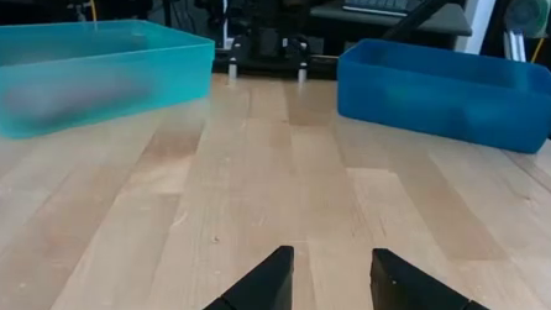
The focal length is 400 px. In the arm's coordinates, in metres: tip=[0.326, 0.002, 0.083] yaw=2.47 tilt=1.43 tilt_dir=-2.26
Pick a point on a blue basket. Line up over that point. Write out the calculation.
Blue basket: at (488, 100)
Spot straight below the gripper: below the image
Error right in the image ≈ 0.206 m
Error up in the image ≈ 0.343 m
Image right, in the arm's axes = (cos(yaw), sin(yaw)) = (cos(2.47), sin(2.47)) = (-0.783, 0.622)
Image up, in the arm's axes = (-sin(yaw), cos(yaw)) = (-0.622, -0.783)
Move = error right × image right + error up × image up = 0.206 × (-0.783, 0.622) + 0.343 × (-0.622, -0.783) = (-0.375, -0.140) m
Target = tip + move = (0.326, 0.002) + (-0.375, -0.140) = (-0.049, -0.138) m
Distance to move = √((-0.375)² + (-0.140)²) = 0.400 m
Lined up to begin with (within 0.02 m)? 0.400 ≥ 0.02, so no
